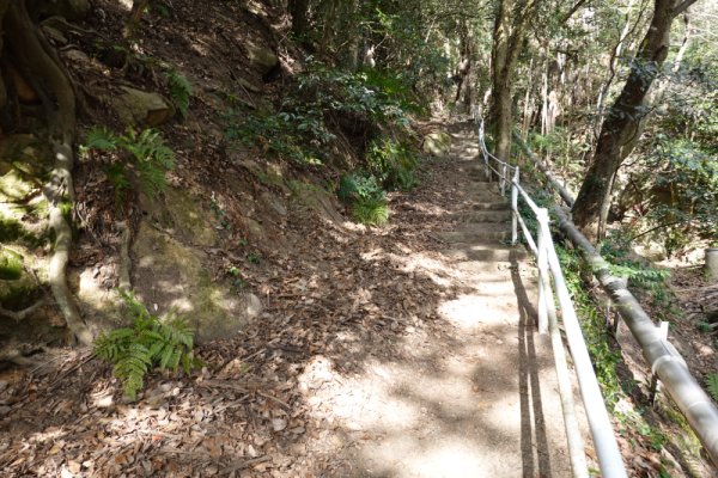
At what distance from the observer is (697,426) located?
2262mm

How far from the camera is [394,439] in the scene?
118 inches

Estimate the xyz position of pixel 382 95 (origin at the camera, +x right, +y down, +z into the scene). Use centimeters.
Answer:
(58, -360, 1009)

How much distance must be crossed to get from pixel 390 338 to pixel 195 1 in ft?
27.7

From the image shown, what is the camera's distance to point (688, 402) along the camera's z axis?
252 centimetres

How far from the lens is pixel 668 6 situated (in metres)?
5.67

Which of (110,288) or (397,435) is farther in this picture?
(110,288)

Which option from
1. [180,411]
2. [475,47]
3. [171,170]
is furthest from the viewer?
[475,47]

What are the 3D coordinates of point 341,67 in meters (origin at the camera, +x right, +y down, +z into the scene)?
(-0.46, -4.53, 10.66)

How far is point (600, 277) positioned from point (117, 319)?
217 inches

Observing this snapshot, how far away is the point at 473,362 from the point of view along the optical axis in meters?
3.84

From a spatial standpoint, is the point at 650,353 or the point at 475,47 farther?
the point at 475,47

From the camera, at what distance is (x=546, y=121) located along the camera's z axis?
643 inches

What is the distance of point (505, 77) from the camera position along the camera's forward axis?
30.8ft

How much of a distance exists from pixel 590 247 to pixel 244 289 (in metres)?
4.88

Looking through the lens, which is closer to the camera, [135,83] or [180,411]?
[180,411]

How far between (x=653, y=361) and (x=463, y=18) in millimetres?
17914

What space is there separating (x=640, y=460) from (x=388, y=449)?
5.73 ft

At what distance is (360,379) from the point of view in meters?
3.53

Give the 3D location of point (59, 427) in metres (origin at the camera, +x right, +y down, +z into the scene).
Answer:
(-2.06, 1.29, 2.78)

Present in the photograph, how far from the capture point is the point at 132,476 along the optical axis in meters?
2.45

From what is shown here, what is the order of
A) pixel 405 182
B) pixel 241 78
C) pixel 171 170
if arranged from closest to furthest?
pixel 171 170
pixel 241 78
pixel 405 182

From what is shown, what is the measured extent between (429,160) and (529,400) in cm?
986
